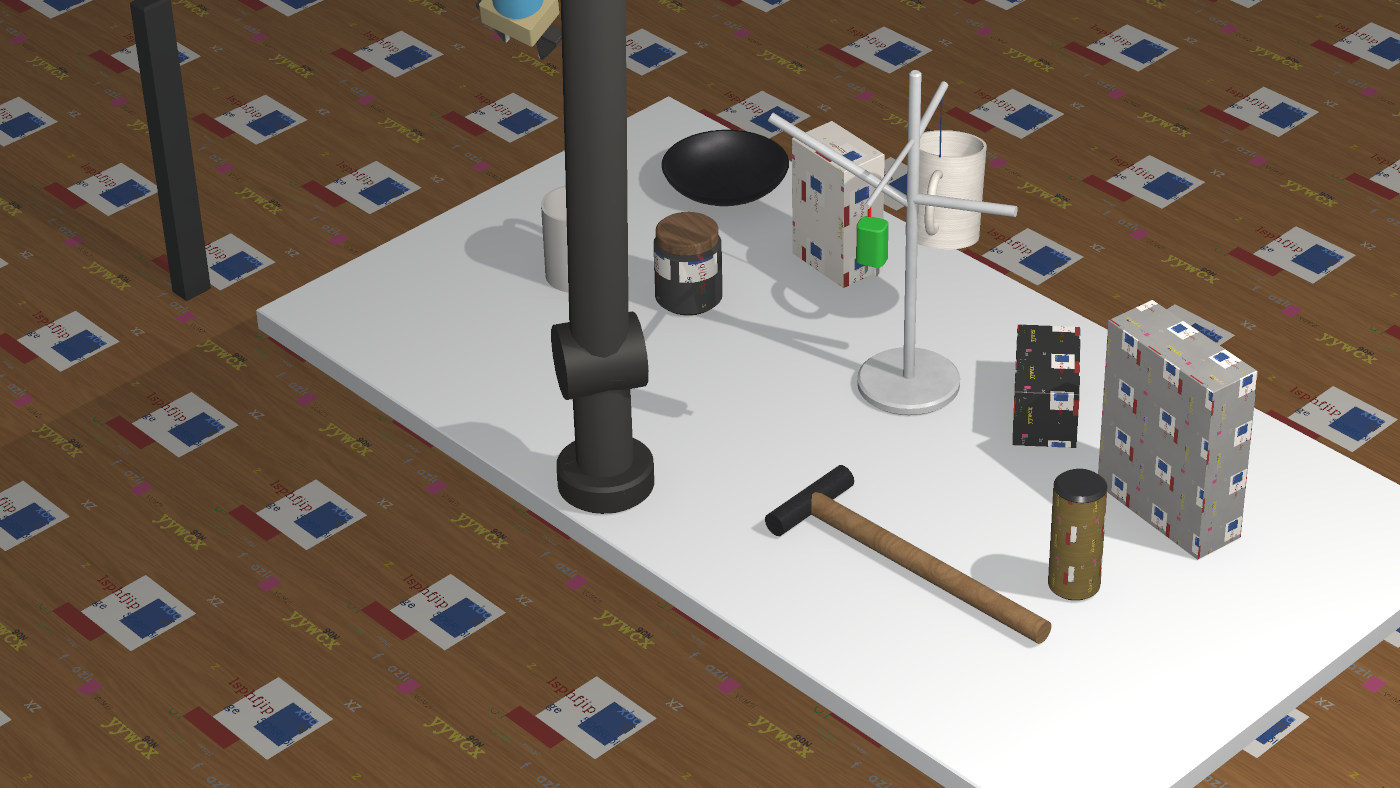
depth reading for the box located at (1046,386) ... 3.37 meters
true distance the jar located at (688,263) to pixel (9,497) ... 1.29 meters
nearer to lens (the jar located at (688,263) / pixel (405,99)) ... the jar located at (688,263)
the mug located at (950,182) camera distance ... 3.42 meters
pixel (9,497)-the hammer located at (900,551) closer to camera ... the hammer located at (900,551)
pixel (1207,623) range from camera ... 3.17 meters
